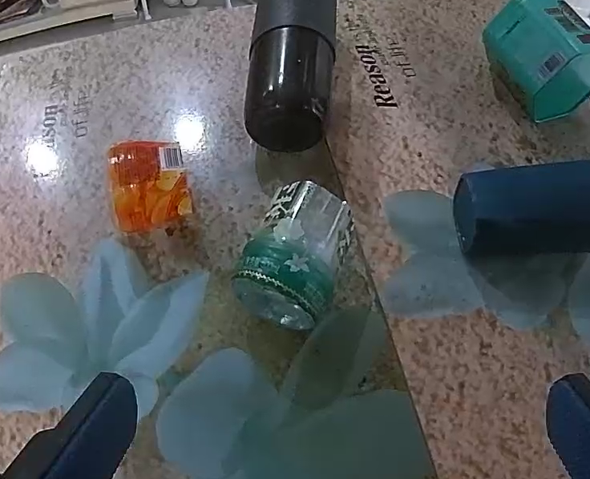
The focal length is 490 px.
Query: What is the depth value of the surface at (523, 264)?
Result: 36.6 centimeters.
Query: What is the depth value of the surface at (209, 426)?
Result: 31.0 centimeters.
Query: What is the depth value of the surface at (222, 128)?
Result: 42.4 centimeters.
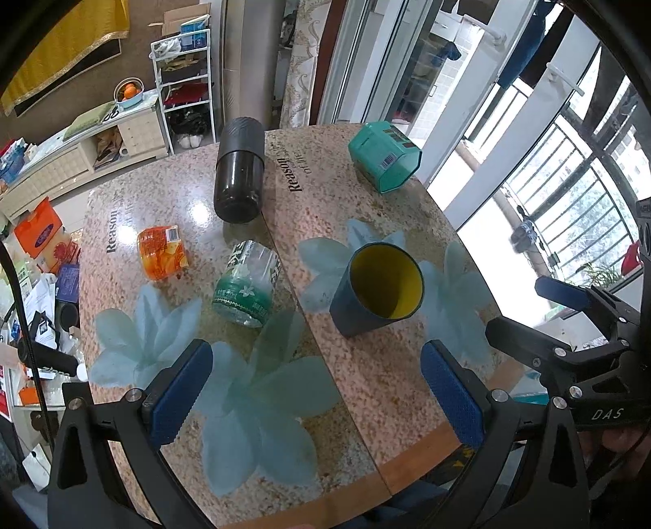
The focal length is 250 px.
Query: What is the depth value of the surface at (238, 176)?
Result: 30.2 centimeters.
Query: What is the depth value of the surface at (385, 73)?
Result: 84.0 centimeters.
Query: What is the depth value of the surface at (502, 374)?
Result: 31.6 centimeters.
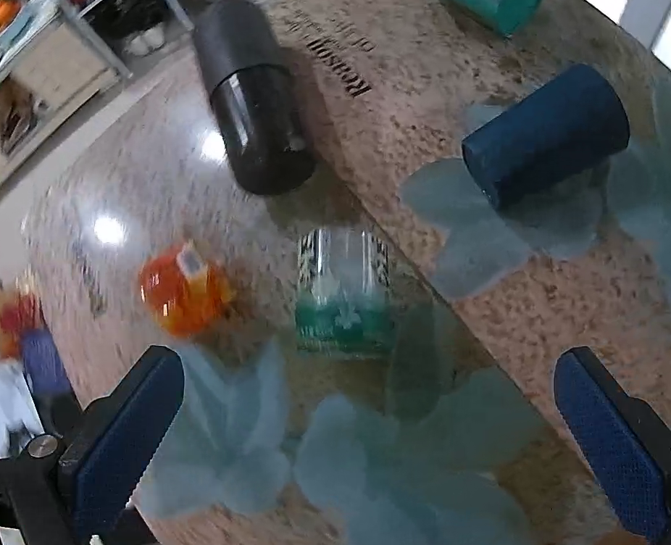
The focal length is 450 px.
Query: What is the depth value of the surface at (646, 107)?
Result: 31.2 centimeters.
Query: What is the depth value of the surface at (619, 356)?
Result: 28.1 centimeters.
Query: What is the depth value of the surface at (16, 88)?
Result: 136.5 centimeters.
